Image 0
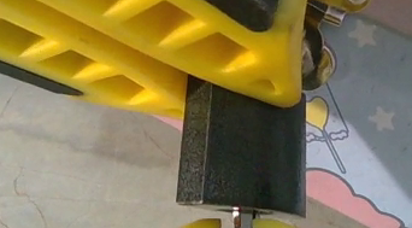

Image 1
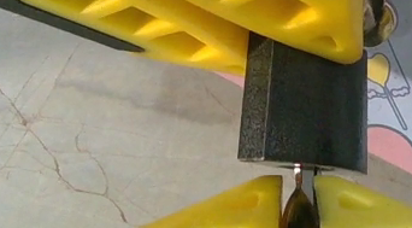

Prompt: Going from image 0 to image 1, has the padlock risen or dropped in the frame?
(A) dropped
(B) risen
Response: B

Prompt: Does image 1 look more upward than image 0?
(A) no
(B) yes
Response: A

